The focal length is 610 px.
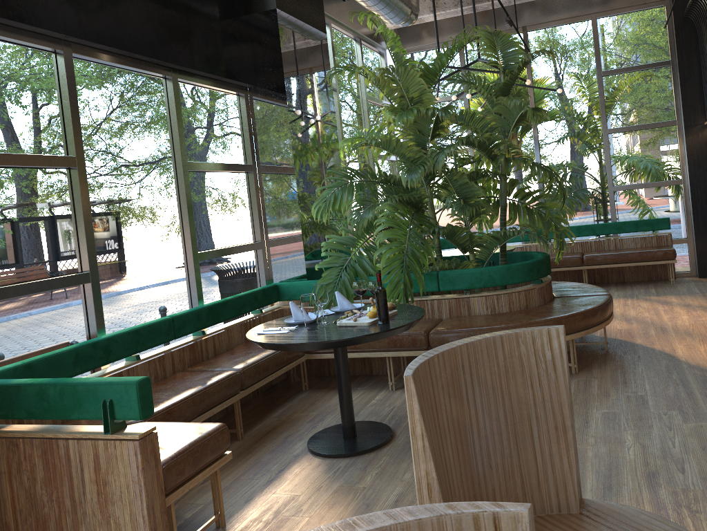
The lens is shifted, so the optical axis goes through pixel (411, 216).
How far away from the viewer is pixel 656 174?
8.53 meters

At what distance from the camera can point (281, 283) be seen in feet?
17.9

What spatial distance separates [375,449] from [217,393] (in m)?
1.03

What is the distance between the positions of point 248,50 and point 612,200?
5493 millimetres

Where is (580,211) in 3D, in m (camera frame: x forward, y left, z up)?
(8.86, -2.44, 0.07)

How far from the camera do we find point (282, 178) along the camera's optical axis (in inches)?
217

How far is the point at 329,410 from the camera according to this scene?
4.44 metres

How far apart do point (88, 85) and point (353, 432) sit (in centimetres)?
276

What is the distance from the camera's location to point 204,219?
4.90m

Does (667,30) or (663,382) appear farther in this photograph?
(667,30)

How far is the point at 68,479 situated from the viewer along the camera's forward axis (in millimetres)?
2541

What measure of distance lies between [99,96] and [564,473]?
3785 millimetres

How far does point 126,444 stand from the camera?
2439mm

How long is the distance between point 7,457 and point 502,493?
2.38 meters

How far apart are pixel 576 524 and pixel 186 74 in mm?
4415

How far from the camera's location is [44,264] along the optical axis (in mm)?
3483

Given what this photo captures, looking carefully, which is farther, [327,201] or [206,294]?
[327,201]

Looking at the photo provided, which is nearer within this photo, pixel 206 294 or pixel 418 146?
pixel 206 294

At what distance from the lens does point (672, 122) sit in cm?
838

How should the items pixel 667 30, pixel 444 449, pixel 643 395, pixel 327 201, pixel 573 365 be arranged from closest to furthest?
pixel 444 449
pixel 643 395
pixel 573 365
pixel 327 201
pixel 667 30

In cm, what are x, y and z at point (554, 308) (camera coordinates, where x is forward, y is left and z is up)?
(486, -113, -73)

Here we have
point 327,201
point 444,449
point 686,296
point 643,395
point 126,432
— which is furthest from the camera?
point 686,296

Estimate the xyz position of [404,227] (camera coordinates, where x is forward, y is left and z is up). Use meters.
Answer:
(5.11, 0.06, -0.10)
